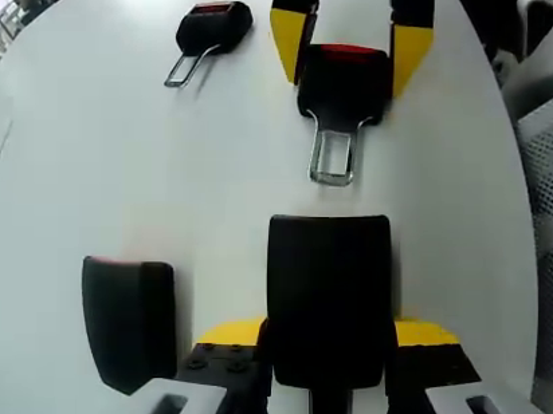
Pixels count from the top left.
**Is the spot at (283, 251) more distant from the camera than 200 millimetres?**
Nope.

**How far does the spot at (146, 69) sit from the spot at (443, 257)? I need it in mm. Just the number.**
243

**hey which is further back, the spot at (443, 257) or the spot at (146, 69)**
spot at (146, 69)

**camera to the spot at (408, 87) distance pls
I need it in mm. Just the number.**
148

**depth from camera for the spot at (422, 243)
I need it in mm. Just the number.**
123

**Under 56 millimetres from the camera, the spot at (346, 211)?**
Nope.

